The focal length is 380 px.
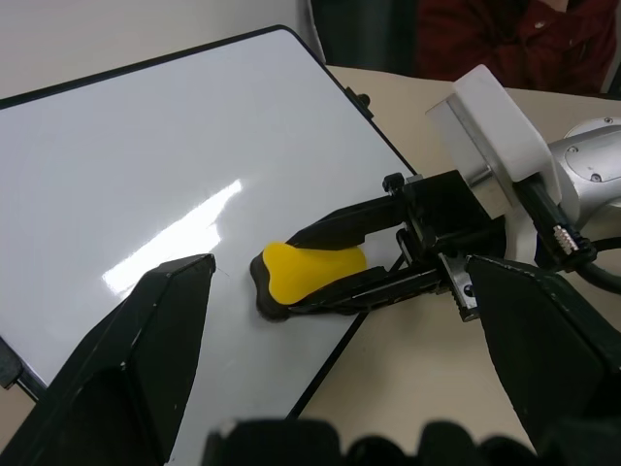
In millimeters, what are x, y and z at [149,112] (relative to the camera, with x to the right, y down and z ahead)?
(-90, -69, 214)

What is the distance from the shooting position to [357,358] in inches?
8.70

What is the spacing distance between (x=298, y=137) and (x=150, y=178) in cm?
10.7

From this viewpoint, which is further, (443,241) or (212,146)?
(212,146)

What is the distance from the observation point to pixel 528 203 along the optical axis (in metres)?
0.121

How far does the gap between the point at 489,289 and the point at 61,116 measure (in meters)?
0.203

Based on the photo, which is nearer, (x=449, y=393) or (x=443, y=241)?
(x=443, y=241)

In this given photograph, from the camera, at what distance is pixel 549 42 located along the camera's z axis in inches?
31.97

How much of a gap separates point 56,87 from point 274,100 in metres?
0.130

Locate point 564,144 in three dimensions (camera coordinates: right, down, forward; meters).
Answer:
(0.127, -0.046, 0.190)

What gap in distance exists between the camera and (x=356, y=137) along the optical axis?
0.298 meters

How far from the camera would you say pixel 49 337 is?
15.0 cm

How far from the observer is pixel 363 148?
29.7cm

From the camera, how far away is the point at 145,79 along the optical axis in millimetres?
222

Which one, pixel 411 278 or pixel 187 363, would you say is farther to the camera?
pixel 411 278

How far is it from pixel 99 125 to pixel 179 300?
158mm

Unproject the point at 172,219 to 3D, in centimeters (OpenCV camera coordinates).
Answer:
(-7.0, -0.8, 19.6)

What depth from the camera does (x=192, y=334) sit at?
0.087 meters

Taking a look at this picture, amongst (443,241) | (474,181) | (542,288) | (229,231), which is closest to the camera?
(542,288)

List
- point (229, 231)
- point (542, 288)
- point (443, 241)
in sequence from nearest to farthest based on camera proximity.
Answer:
point (542, 288) → point (443, 241) → point (229, 231)

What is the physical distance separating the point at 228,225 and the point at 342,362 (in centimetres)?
10.0

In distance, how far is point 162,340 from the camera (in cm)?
7.0

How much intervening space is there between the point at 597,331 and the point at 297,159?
212mm
